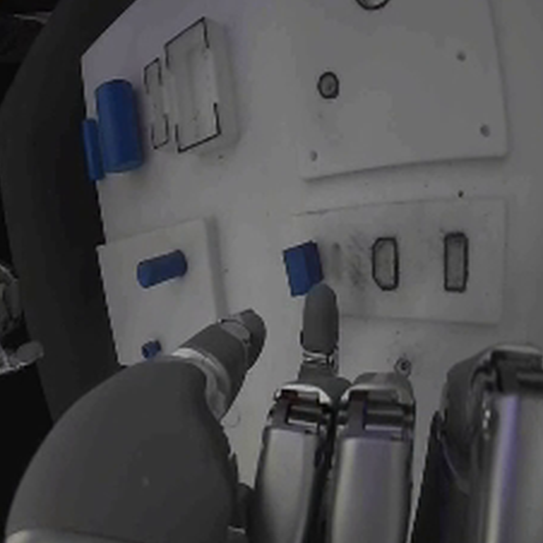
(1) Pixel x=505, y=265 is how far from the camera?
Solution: 14.2 centimetres.
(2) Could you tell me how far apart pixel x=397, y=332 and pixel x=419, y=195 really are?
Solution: 6.0 centimetres.
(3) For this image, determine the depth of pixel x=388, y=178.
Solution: 16.6 centimetres.
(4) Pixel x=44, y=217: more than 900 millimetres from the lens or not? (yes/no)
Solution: No.
